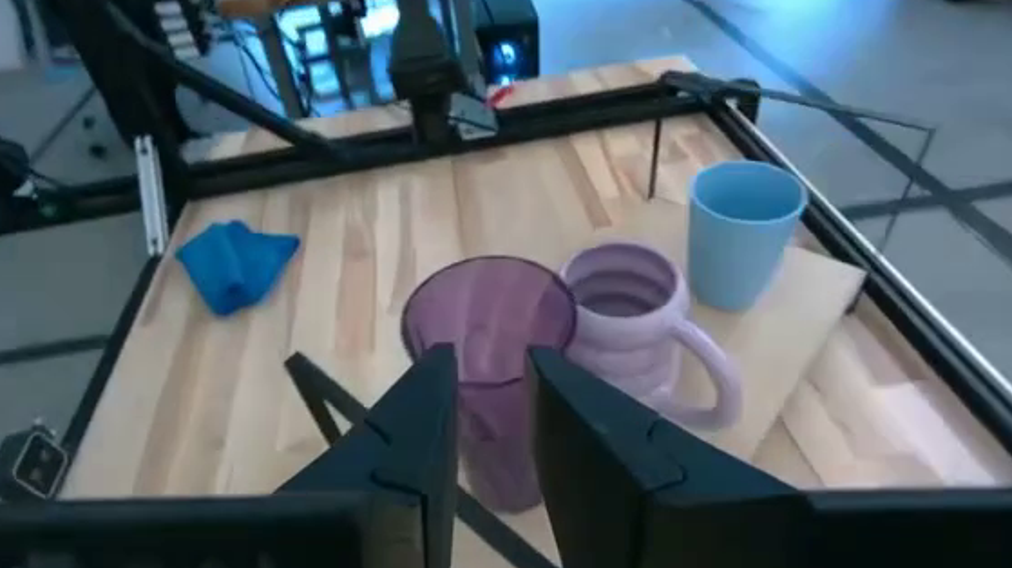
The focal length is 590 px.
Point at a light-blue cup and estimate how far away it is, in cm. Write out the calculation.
Position in the image: (750, 198)
Edge pixels: (701, 300), (762, 163)
Size in pixels = sqrt((762 - 701)**2 + (300 - 163)**2) = 150 px
True size ~ 11.6 cm
Depth = focal length * true size / size in pixels = 590 * 11.6 / 150 = 45.6 cm
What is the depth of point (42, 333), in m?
1.958
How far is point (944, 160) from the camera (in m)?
1.981
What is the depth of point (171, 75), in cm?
71.8
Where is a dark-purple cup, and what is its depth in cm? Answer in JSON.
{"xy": [493, 304], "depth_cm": 32.6}
